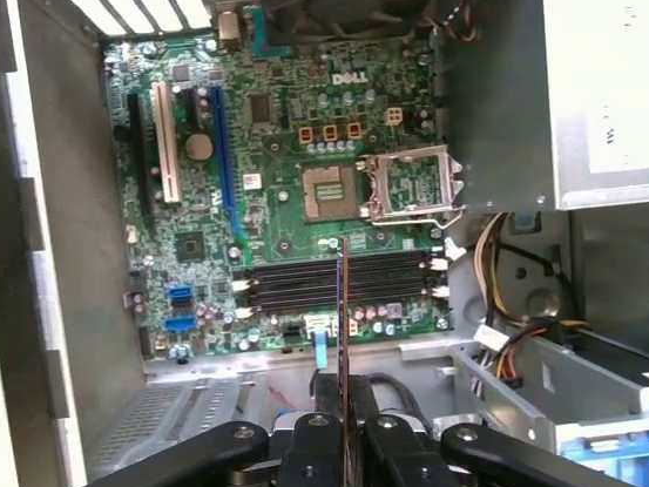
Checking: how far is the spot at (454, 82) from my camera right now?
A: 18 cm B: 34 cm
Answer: B
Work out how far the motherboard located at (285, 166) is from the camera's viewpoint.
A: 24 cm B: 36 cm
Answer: B
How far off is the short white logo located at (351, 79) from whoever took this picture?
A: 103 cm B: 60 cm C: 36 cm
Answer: C
